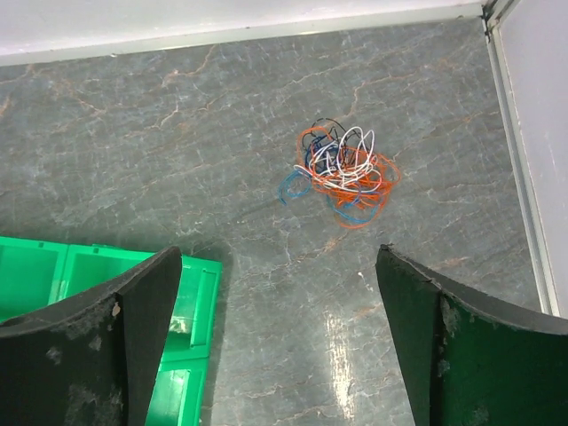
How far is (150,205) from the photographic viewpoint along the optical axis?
50.8 centimetres

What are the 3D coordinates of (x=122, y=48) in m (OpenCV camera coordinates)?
(-0.261, -0.269, 0.559)

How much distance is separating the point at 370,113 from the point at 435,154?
0.112 metres

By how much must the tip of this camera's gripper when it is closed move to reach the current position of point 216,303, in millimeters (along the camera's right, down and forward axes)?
(-84, 98, 300)

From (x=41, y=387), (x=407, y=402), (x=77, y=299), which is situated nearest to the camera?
(x=41, y=387)

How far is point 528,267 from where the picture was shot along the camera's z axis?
464 millimetres

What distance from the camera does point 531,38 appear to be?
491 mm

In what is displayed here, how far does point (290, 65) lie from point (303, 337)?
1.325 feet

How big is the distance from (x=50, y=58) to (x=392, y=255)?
0.663 m

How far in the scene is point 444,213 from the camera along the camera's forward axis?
1.586 ft

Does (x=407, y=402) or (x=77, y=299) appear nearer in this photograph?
(x=77, y=299)

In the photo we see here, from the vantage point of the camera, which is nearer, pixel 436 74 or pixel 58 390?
pixel 58 390

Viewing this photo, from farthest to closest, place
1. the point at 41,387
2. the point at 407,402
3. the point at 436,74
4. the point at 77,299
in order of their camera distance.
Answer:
the point at 436,74, the point at 407,402, the point at 77,299, the point at 41,387

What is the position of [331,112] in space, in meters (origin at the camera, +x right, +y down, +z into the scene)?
(0.073, -0.152, 0.519)

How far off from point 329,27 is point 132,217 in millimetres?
423

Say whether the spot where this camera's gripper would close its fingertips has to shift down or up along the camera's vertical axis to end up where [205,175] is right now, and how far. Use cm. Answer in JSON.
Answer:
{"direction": "up", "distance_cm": 7.5}

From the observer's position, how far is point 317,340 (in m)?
0.462

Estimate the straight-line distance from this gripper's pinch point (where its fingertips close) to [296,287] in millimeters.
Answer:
338

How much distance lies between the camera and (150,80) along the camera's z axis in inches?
21.49

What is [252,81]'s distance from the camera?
0.536 metres

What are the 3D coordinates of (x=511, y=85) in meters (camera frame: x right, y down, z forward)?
(0.347, -0.194, 0.520)

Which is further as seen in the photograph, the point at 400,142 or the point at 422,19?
the point at 422,19

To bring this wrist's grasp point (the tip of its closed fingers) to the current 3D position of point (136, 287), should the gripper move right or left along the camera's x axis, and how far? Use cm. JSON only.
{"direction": "left", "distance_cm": 4.2}

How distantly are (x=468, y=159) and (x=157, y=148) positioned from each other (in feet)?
1.502

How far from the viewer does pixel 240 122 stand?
524 mm

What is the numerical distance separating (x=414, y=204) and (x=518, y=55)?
0.927 ft

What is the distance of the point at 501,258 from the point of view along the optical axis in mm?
468
